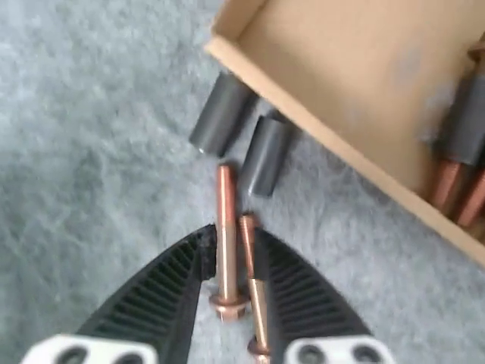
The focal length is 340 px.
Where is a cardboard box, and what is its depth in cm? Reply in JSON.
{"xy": [364, 73], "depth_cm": 15.8}
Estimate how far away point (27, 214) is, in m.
0.177
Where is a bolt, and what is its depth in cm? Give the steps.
Position in the image: (228, 302)
Opposite edges: (228, 167), (228, 321)
Span in pixels = 321 - 167 = 154 px
Physical span ≈ 7.5 cm
Distance = focal length × physical span / span in pixels = 340 × 7.5 / 154 = 16.6 cm
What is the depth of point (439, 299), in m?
0.174
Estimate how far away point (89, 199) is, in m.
0.174
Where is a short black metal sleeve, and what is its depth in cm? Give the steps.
Position in the image: (231, 96)
Opposite edges: (203, 106), (237, 123)
Span in pixels = √((237 - 203)² + (123 - 106)²) = 38 px
Physical span ≈ 1.7 cm
Distance = focal length × physical span / span in pixels = 340 × 1.7 / 38 = 15.2 cm
